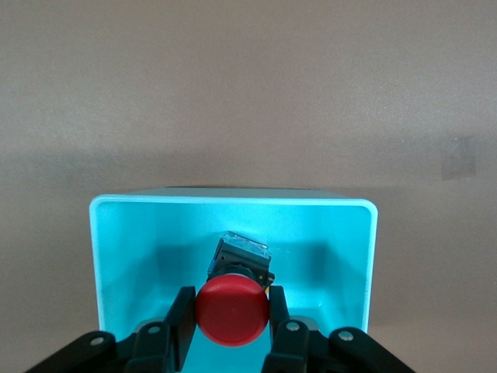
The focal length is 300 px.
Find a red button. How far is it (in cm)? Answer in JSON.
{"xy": [231, 306], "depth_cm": 14.4}
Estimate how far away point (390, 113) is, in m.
0.208
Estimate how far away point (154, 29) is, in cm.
20.1
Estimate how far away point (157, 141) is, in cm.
21.3
